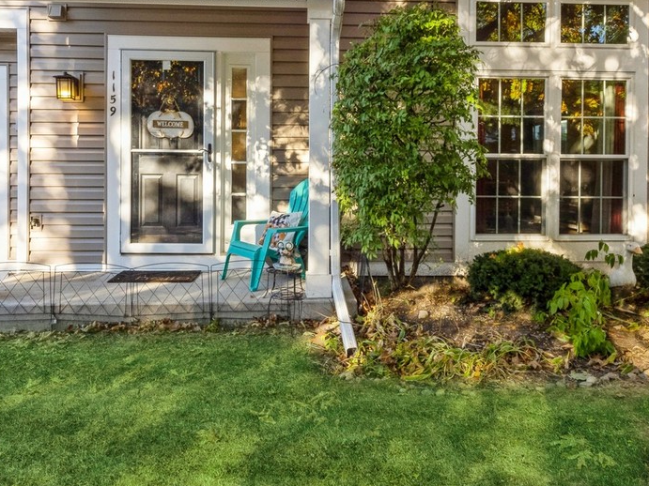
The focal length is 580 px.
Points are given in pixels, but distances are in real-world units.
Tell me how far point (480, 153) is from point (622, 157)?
5.91 feet

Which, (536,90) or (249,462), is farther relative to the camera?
(536,90)

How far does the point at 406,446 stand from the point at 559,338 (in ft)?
5.76

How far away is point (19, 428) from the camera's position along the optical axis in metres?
3.05

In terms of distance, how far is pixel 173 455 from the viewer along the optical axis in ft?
9.17

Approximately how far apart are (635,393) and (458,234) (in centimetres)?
217

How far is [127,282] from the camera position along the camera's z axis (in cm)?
493

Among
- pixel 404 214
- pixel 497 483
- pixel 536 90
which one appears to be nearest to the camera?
pixel 497 483

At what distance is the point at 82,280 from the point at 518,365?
355 centimetres

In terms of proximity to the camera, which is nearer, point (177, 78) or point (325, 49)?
point (325, 49)

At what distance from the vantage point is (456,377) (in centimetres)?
361

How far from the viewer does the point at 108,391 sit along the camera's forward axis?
3432mm

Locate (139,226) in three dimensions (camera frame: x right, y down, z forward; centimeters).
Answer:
(-176, -19, 555)

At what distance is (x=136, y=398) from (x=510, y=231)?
3.55 meters

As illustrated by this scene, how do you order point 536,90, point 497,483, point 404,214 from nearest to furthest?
point 497,483 < point 404,214 < point 536,90

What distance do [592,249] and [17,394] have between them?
473cm

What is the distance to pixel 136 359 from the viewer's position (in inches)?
153

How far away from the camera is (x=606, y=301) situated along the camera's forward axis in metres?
4.31

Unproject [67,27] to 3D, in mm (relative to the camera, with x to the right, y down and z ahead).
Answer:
(-2391, -2024, 5216)

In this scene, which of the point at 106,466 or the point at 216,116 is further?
the point at 216,116

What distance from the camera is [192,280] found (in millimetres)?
4989

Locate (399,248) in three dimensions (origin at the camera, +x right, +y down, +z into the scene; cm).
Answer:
(61, 2, 469)

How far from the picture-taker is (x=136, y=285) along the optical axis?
482 cm
